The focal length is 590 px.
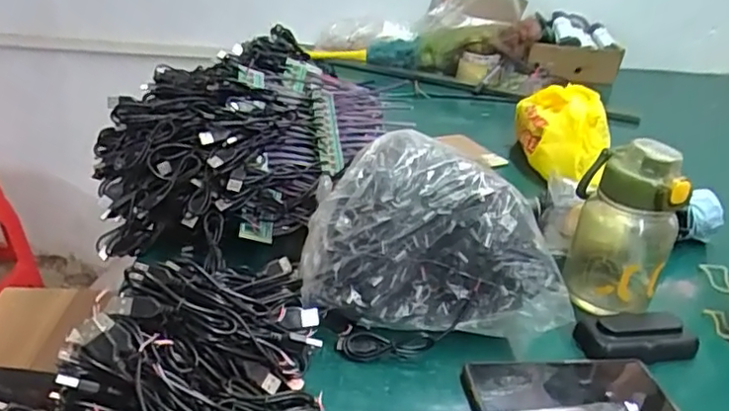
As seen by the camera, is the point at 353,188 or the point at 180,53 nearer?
the point at 353,188

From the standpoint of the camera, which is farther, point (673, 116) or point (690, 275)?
point (673, 116)

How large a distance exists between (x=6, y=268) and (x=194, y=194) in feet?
4.08

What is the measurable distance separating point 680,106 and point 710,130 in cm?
12.2

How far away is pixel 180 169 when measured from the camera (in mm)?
586

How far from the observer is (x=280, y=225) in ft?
1.94

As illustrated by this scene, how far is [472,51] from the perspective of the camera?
3.830 ft

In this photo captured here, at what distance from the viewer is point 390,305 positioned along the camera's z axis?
0.52 metres

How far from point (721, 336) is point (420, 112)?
690 mm

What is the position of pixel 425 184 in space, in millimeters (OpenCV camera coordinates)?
(52, -18, 506)

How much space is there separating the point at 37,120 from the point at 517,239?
1387 mm

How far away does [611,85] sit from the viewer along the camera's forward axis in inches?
49.41

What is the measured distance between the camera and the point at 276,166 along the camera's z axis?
2.036ft

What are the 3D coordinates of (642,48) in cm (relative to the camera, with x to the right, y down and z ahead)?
(64.4, -36.3, 136.8)

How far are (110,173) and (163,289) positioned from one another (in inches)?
9.56

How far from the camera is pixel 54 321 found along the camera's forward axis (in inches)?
32.68

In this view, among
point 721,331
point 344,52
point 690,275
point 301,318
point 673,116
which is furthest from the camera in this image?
point 673,116

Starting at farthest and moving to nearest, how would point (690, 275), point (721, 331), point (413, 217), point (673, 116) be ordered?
point (673, 116)
point (690, 275)
point (721, 331)
point (413, 217)

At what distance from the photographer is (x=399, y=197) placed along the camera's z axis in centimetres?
49.7

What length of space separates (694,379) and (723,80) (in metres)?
0.98

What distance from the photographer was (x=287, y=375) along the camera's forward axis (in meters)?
0.43

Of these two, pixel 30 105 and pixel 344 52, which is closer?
pixel 344 52

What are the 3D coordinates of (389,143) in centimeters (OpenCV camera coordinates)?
(2.3, -5.7, 54.2)
